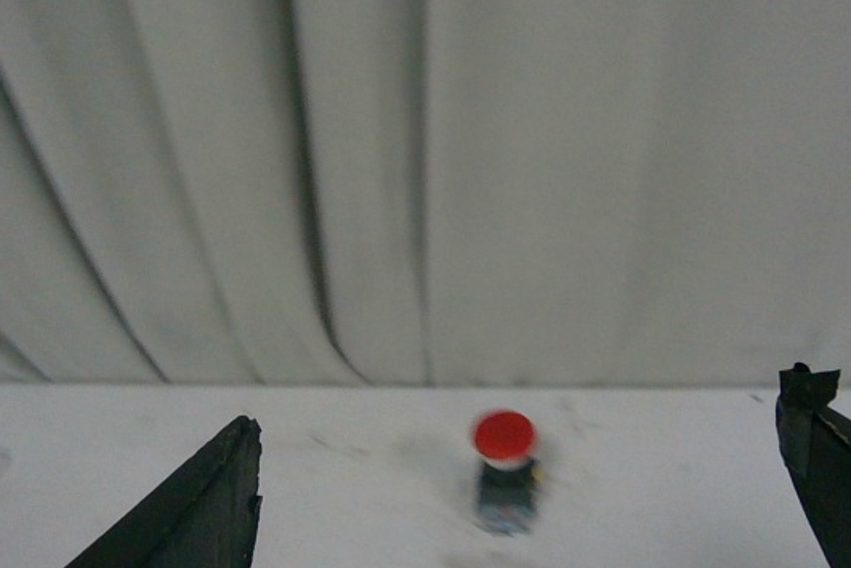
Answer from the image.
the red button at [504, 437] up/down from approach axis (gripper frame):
197 mm down
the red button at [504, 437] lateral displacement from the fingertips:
27 mm to the right
